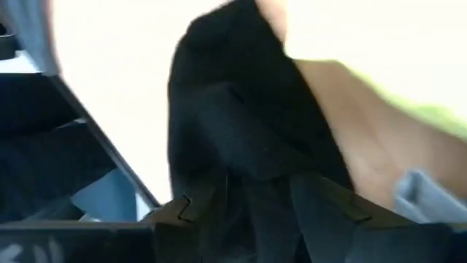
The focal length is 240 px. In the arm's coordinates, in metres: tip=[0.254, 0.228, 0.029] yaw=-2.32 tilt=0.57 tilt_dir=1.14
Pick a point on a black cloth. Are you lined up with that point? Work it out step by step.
Black cloth: pixel (255, 197)
Spot straight below the gripper: (256, 173)
Offset right in the image ~ 0.002 m
Offset up in the image ~ -0.010 m
Image right, in the arm's axes = (cos(yaw), sin(yaw)) = (cos(-2.32), sin(-2.32)) = (-0.681, -0.732)
Image up, in the arm's axes = (-sin(yaw), cos(yaw)) = (0.732, -0.681)
Move = offset right * image right + offset up * image up = 0.002 * (-0.681, -0.732) + (-0.010) * (0.732, -0.681) = (-0.009, 0.005) m
Target = tip + move = (0.254, 0.228) + (-0.009, 0.005) = (0.245, 0.233) m
Length of the move = sqrt((-0.009)**2 + 0.005**2) = 0.010 m
Lined up (within 0.02 m)? 0.010 < 0.02, so yes
